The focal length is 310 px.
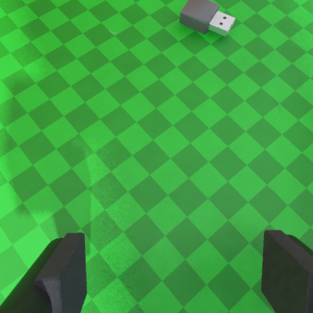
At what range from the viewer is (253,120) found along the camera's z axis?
0.165 m

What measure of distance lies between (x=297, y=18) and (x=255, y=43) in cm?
3.7

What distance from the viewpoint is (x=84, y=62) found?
0.177m

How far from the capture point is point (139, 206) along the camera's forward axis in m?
0.144

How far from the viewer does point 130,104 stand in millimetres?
167

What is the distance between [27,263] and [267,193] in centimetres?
11.4

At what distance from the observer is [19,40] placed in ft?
0.599

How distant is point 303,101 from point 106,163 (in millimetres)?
113

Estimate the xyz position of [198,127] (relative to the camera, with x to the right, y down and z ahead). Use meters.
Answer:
(0.022, -0.015, 0.162)

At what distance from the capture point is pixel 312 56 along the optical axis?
0.602ft

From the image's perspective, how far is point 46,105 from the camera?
165 millimetres

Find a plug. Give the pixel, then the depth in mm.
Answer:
(205, 16), 180 mm

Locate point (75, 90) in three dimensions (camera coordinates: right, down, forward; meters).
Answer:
(-0.044, -0.036, 0.169)

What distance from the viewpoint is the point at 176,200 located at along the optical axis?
14.5cm

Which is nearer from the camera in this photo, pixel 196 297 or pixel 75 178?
pixel 196 297
